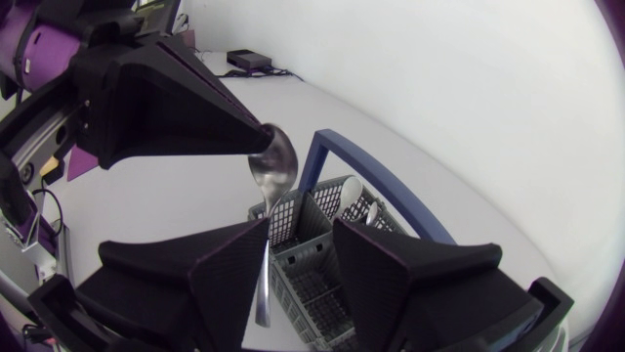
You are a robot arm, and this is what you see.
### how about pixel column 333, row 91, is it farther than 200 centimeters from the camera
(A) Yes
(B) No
(B) No

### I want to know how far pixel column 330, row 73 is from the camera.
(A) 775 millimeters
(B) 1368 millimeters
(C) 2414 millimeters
(A) 775 millimeters

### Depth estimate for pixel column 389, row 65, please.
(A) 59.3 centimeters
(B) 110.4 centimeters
(A) 59.3 centimeters

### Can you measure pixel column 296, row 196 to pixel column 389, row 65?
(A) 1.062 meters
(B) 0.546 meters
(B) 0.546 meters

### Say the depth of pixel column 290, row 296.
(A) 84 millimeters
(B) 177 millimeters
(B) 177 millimeters

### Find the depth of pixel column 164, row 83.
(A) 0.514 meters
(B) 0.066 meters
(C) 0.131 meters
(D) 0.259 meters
(B) 0.066 meters

